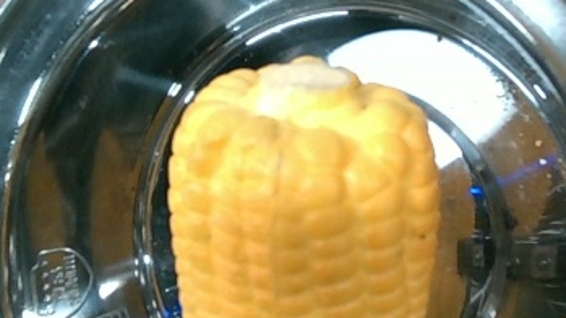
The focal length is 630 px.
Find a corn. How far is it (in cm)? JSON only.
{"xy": [304, 174], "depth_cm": 9.5}
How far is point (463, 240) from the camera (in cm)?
23.1
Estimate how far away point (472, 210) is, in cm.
22.9
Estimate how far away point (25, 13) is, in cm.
17.9
